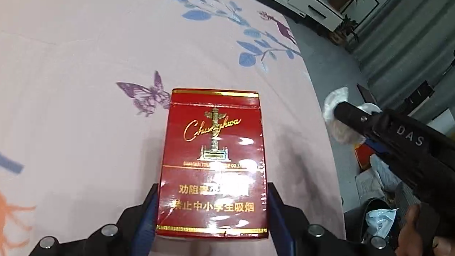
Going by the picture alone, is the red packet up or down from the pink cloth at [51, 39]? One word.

Down.

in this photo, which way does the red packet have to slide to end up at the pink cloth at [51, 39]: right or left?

Left.

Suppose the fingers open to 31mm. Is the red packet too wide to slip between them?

Yes.

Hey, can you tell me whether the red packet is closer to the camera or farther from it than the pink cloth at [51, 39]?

Closer.

